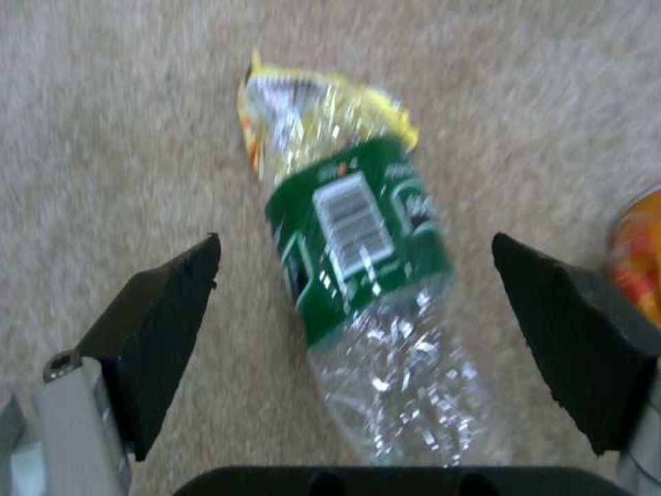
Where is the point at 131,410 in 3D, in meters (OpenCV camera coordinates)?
(-0.045, 0.028, 0.074)

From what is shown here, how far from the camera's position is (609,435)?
0.08m

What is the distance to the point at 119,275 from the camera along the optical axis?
186mm

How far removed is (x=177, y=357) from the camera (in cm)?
9.5

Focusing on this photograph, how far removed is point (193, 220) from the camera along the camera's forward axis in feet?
0.62

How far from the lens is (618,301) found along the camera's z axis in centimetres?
8.3

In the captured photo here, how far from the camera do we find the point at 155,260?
7.27 inches

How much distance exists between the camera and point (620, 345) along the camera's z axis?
0.241ft

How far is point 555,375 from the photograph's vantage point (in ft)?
0.30

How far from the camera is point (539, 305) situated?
0.327 ft
